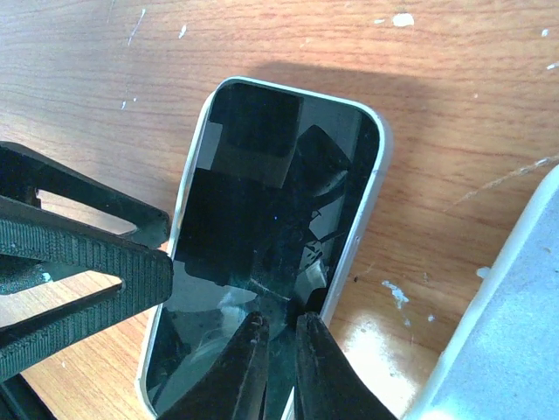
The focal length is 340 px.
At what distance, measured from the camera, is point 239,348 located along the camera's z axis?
6.9 centimetres

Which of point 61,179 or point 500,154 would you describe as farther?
point 61,179

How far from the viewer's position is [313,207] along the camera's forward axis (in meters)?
0.103

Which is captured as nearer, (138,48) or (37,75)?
(138,48)

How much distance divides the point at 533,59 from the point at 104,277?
0.217 meters

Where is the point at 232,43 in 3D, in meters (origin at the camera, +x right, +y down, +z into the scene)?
(-0.020, -0.070, 0.144)

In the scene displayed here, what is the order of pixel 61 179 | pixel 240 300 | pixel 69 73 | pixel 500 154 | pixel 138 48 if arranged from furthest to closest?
pixel 69 73 > pixel 138 48 > pixel 61 179 > pixel 240 300 > pixel 500 154

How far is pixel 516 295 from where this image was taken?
0.087 meters

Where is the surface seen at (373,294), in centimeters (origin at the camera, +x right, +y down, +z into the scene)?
(3.1, 2.8, 11.2)

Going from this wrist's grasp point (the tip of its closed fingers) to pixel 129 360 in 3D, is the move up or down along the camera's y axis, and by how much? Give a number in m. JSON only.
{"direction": "down", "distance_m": 0.050}

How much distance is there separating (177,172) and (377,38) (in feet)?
0.339

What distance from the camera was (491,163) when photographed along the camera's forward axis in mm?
93

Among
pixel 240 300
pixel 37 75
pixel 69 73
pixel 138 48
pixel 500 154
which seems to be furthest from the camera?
pixel 37 75

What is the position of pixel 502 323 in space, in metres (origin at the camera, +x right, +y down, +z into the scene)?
(0.059, 0.030, 0.089)

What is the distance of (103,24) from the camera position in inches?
7.76

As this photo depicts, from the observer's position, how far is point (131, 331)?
18.4 cm

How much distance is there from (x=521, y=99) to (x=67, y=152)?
9.47 inches

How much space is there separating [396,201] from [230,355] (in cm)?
6.9

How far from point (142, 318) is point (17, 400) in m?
0.182

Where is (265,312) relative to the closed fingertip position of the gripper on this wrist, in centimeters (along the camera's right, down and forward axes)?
(-0.6, 0.2, 1.7)

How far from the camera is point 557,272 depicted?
0.083 m

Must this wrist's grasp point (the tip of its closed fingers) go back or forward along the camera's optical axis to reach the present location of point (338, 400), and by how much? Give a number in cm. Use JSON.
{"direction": "back", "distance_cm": 4.2}

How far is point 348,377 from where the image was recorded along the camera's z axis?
0.197 ft

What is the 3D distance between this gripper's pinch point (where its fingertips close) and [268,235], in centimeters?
2.9

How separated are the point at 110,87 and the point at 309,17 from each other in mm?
128

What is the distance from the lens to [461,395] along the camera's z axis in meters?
0.095
